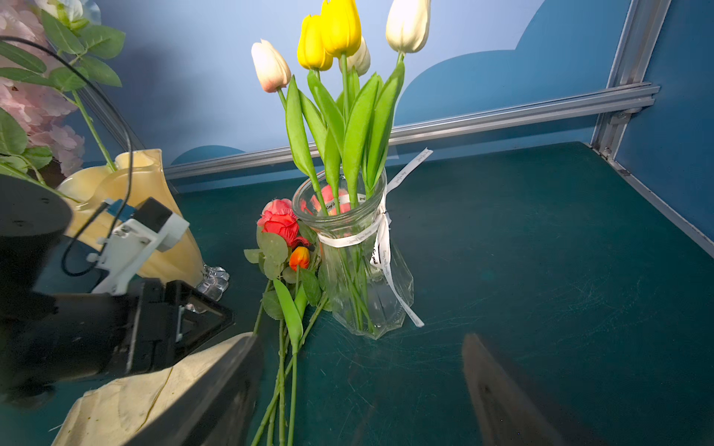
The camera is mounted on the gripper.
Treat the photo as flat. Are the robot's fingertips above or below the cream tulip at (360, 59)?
below
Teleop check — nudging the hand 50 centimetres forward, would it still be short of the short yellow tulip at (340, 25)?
no
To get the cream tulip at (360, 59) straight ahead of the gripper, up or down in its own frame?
up
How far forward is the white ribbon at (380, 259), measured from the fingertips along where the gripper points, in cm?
14.2 centimetres
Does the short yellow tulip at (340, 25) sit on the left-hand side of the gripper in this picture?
yes
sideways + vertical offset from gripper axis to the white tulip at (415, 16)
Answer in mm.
42 millimetres right; 127 millimetres up
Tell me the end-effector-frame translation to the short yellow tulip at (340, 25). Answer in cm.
1.6 centimetres left; 12.4 centimetres up; 18.7 centimetres forward
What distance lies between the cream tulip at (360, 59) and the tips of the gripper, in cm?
23.1 centimetres
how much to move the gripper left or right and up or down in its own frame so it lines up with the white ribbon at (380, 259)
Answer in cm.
2.2 centimetres right; 6.4 centimetres down
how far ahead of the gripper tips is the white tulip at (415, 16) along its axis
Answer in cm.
17.0 centimetres
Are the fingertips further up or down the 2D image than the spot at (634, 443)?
up
